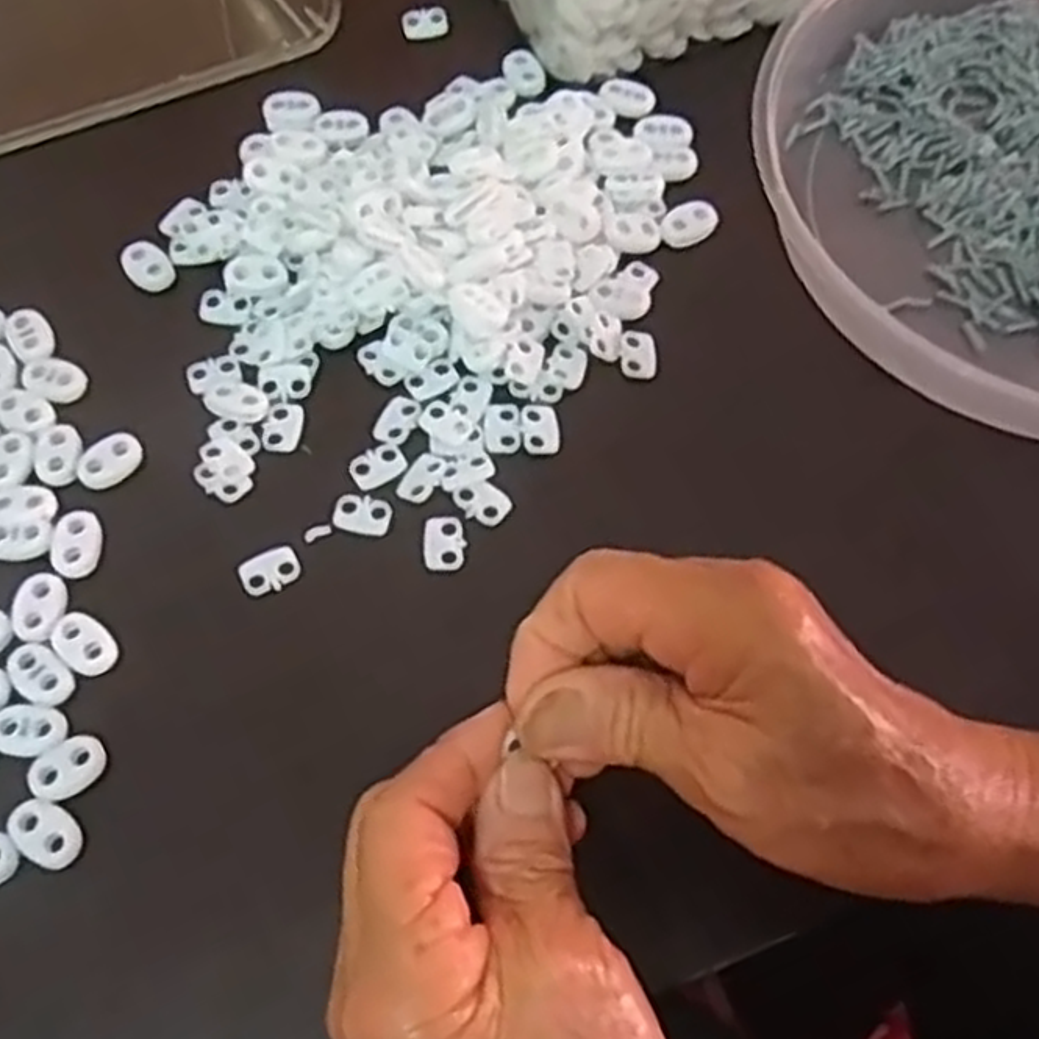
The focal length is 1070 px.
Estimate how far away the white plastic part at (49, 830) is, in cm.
30.4
